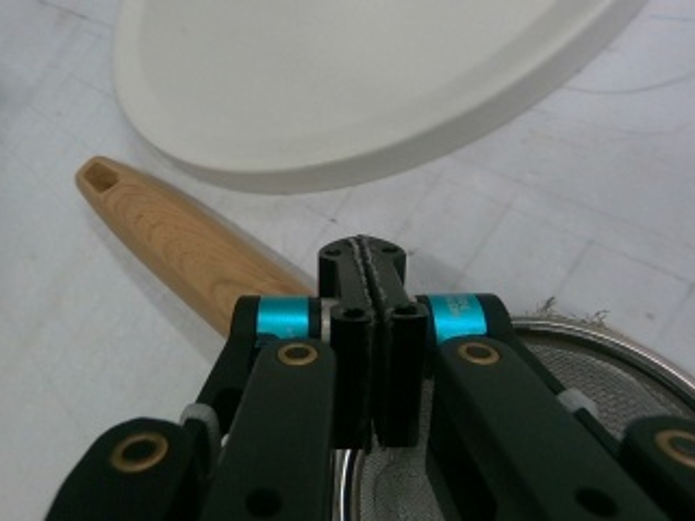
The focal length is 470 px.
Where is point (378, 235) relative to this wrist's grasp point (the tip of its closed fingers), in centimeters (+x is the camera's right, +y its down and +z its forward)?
(0.9, -1.3, 1.2)

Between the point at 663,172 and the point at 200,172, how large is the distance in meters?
0.124

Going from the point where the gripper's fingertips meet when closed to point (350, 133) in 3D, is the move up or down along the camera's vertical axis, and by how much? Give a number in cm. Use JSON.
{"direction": "up", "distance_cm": 4.0}

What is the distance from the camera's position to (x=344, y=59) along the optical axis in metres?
0.137

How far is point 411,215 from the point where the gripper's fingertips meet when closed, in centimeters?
2.7

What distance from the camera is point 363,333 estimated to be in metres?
0.075

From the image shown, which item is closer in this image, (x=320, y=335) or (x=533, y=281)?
(x=320, y=335)

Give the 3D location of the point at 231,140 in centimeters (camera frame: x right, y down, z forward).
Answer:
(-3.6, -3.7, 14.3)

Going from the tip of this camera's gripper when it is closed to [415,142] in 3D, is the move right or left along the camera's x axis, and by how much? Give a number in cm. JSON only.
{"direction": "right", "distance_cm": 1.8}

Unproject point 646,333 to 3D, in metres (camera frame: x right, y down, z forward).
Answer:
(0.056, 0.014, 0.094)

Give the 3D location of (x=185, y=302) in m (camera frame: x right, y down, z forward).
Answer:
(-0.048, 0.013, 0.136)

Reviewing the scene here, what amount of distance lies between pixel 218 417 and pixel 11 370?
0.137m

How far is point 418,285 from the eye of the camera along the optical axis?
0.379 feet

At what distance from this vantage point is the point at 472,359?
0.067 metres

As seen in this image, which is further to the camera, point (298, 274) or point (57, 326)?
point (57, 326)

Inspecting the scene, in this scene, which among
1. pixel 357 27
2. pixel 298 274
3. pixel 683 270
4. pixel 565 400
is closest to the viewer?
pixel 565 400

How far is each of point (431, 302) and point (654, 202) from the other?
5.8 centimetres

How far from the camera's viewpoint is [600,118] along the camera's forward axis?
114 millimetres

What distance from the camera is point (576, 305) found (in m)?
0.101

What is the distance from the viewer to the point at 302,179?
13.3 centimetres

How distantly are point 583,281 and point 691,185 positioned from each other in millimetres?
29

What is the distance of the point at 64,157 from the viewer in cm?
19.6

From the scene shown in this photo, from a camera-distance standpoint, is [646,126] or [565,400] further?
[646,126]

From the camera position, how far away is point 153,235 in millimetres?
140

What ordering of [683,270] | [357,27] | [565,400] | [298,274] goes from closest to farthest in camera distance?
[565,400] < [683,270] < [298,274] < [357,27]

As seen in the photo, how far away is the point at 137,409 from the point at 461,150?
0.379 ft

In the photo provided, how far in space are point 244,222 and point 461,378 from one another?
0.317ft
